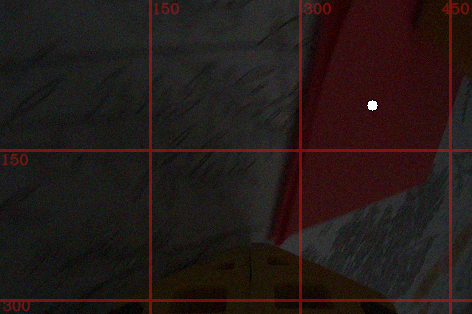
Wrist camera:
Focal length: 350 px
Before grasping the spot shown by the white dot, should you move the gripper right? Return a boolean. True
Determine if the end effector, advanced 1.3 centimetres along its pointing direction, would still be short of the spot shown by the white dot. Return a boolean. True
